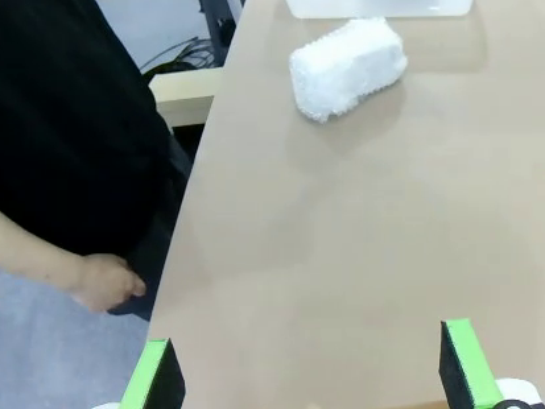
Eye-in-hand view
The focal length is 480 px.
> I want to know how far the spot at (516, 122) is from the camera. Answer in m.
0.554 meters.
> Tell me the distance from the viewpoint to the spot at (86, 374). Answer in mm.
1507 millimeters.
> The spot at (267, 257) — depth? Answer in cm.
53.0 centimeters.
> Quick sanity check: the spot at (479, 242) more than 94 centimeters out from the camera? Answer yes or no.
No.
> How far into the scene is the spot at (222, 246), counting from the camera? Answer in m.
0.552 meters.
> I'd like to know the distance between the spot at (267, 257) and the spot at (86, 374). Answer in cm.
128.0 centimeters.
